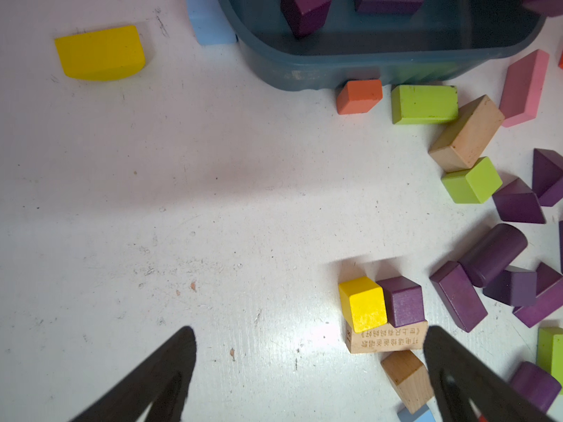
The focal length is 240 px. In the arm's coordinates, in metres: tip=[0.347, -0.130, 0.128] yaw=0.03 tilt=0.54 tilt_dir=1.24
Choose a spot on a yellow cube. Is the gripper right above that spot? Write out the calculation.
Yellow cube: at (362, 303)
Where the gripper would land: (283, 274)
Gap right in the picture ≈ 0.059 m
Gap up in the picture ≈ -0.018 m
Picture right, in the arm's axes = (cos(yaw), sin(yaw)) = (cos(0.03), sin(0.03)) = (1.000, 0.030)
Picture up, in the arm's axes = (-sin(yaw), cos(yaw)) = (-0.030, 1.000)
Move = gap right × picture right + gap up × picture up = 0.059 × (1.000, 0.030) + (-0.018) × (-0.030, 1.000) = (0.060, -0.016) m
Goal = tip + move = (0.347, -0.130) + (0.060, -0.016) = (0.407, -0.146) m
Length of the move = √(0.060² + (-0.016)²) = 0.062 m
Lined up (within 0.02 m)? 0.062 ≥ 0.02, so no
